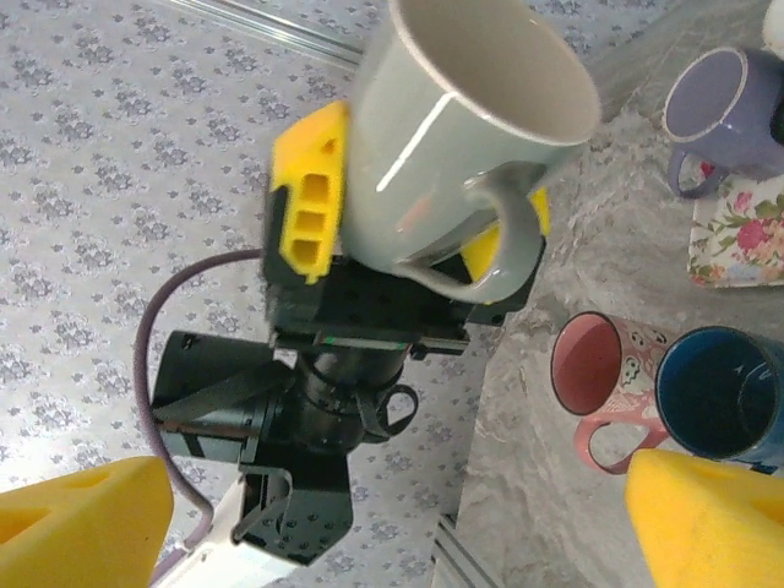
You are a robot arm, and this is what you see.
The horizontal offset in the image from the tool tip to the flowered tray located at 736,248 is two hundred ninety-eight millimetres to the right.
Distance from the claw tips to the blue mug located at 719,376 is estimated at three hundred seventy-three millimetres.
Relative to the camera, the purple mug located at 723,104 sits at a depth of three hundred fifty-five millimetres.
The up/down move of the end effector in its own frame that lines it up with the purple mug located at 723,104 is forty-nine millimetres up.
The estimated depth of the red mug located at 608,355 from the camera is four hundred thirty-nine millimetres.
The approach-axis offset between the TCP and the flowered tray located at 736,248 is three hundred nineteen millimetres.
